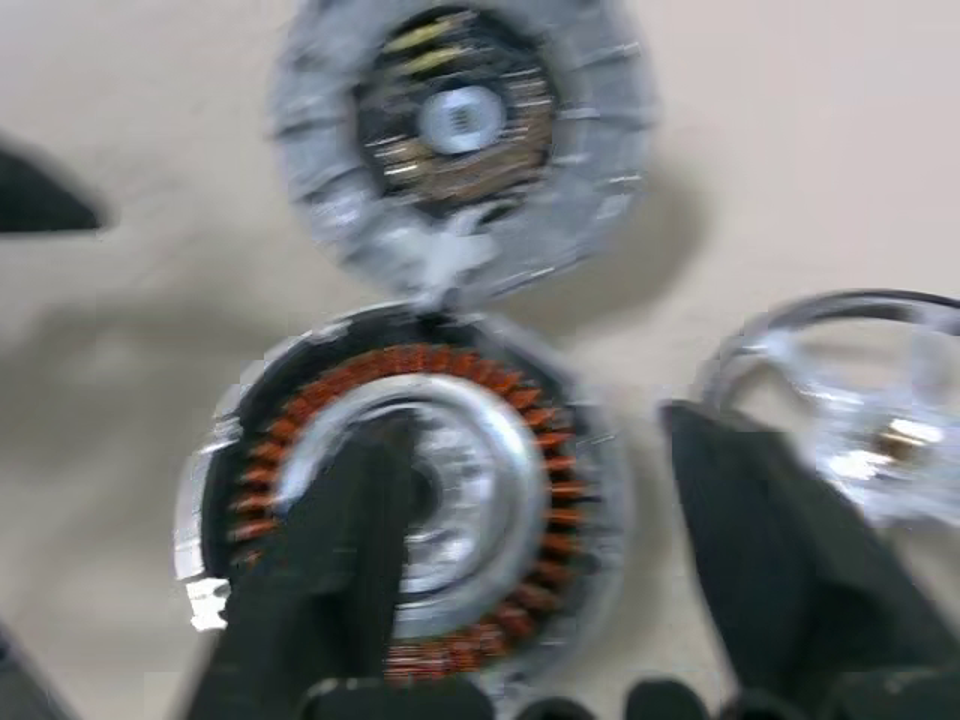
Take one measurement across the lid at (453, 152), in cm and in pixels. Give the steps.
True span ≈ 8.9 cm
Edge pixels: (282, 152), (642, 152)
Span in pixels = 642 - 282 = 360 px
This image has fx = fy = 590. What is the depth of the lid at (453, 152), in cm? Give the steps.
Distance = focal length · true span / span in pixels = 590 · 8.9 / 360 = 14.6 cm
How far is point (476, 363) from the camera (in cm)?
14.3
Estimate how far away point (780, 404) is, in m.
0.161
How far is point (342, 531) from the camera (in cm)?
6.9
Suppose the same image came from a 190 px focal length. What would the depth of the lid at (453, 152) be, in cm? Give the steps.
Distance = focal length · true span / span in pixels = 190 · 8.9 / 360 = 4.7 cm
